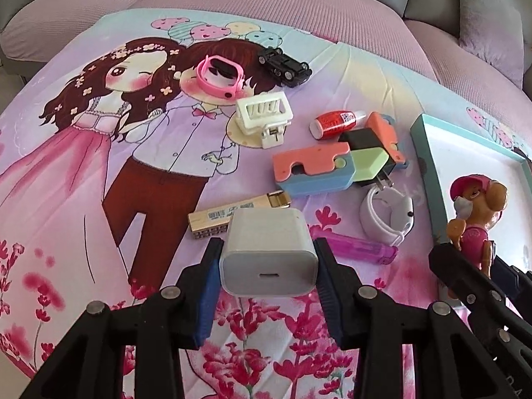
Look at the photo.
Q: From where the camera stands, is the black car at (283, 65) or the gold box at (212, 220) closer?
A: That would be the gold box.
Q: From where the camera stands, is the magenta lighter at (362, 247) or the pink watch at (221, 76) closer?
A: That would be the magenta lighter.
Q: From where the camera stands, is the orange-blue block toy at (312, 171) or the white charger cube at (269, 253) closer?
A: That would be the white charger cube.
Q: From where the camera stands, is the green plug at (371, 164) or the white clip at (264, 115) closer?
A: That would be the green plug.
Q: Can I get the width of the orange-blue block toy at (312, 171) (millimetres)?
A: Looks like 42 millimetres.
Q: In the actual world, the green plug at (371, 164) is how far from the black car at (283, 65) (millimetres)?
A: ~162 millimetres
